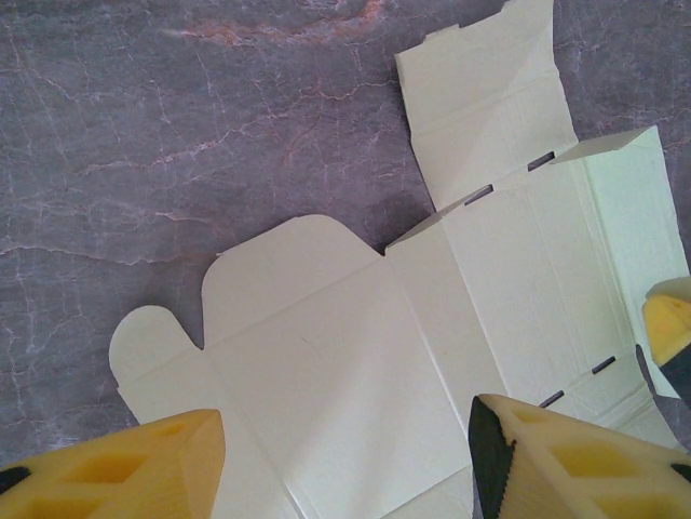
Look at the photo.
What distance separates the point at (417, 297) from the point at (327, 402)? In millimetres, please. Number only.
74
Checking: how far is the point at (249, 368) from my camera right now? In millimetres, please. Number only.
212
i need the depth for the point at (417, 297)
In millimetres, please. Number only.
234
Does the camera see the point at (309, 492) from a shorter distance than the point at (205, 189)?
Nope
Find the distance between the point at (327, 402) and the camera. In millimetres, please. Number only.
227
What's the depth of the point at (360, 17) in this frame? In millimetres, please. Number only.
205
